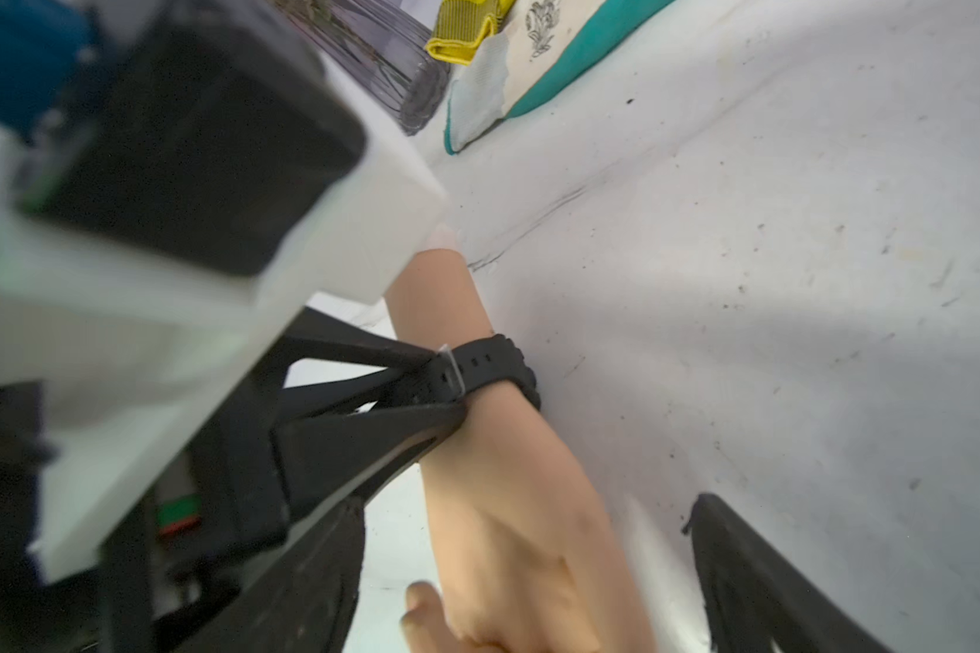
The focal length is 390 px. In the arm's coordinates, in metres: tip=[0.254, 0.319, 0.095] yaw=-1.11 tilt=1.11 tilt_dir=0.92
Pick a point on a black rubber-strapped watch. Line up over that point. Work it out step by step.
Black rubber-strapped watch: pixel (488, 358)
Where the gripper would land: (667, 515)
Offset right in the image ≈ -0.048 m
Offset up in the image ≈ 0.055 m
Image right, in the arm's axes = (cos(yaw), sin(yaw)) = (cos(-1.11), sin(-1.11)) = (0.445, -0.896)
Image up, in the arm's axes = (-sin(yaw), cos(yaw)) = (0.896, 0.445)
Move = offset right × image right + offset up × image up = -0.048 × (0.445, -0.896) + 0.055 × (0.896, 0.445) = (0.028, 0.067) m
New position = tip + move = (0.254, 0.319) + (0.028, 0.067) = (0.282, 0.386) m
Distance to move = √(0.028² + 0.067²) = 0.073 m
Lined up before moving (within 0.02 m)? 0.073 ≥ 0.02, so no
